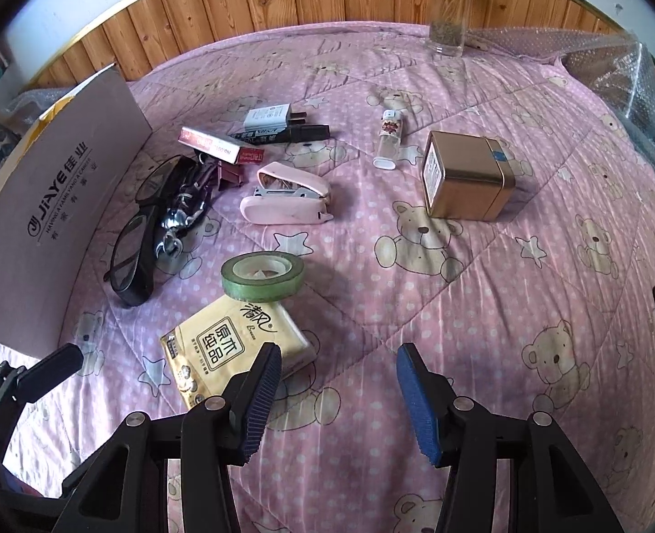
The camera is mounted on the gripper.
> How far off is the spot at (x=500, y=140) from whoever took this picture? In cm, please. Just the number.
22.1
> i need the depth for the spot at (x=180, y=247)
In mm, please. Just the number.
189
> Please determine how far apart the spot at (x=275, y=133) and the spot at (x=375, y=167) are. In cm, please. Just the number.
9.5
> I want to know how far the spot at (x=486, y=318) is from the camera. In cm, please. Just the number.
14.8
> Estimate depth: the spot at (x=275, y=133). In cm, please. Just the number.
22.7
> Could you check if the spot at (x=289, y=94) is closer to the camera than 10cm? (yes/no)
no
